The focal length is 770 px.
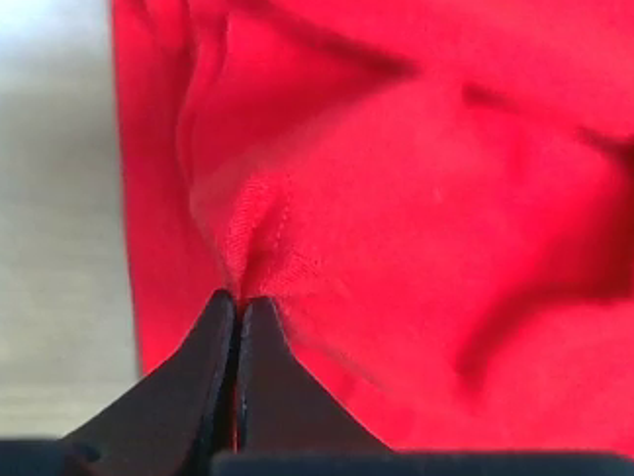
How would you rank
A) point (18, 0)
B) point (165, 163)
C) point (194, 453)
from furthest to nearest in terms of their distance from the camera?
point (165, 163)
point (18, 0)
point (194, 453)

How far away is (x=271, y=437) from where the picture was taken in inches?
3.15

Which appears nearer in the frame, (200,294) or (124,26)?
(124,26)

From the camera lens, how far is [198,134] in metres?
0.231

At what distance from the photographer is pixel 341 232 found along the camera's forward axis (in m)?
0.244

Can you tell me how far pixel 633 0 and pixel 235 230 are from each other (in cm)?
16.4

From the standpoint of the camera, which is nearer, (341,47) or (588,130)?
(341,47)

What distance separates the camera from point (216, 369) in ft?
0.337

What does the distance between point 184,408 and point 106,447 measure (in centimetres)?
1.5

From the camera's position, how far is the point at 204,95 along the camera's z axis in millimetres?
229

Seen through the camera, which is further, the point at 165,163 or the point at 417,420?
the point at 417,420

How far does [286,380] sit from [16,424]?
0.174 m

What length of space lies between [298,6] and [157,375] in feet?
0.491

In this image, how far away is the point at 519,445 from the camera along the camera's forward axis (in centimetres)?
30.2

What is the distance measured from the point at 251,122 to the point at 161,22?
40 mm

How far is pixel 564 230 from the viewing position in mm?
286

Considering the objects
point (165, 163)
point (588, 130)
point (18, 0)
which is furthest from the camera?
point (588, 130)

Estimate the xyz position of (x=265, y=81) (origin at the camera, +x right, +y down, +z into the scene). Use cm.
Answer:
(-1.6, -4.8, 23.5)

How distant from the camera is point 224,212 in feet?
0.743

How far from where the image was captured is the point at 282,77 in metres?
0.237

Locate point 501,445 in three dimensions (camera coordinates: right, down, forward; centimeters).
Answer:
(7.0, 7.9, 29.8)

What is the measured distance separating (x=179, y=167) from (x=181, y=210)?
1.4 centimetres

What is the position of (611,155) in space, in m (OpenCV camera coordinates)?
(0.106, -0.030, 0.282)
